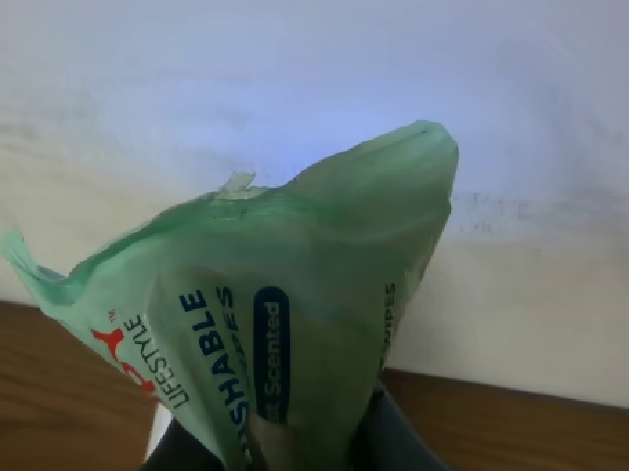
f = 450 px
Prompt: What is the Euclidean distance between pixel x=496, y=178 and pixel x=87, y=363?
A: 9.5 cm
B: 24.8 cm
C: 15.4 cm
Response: B

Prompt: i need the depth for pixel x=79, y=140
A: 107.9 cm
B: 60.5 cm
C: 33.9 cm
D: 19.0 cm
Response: D

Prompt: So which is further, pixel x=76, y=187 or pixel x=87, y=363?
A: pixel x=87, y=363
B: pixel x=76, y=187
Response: A

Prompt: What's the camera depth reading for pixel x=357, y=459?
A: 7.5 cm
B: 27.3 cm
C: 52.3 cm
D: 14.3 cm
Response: A

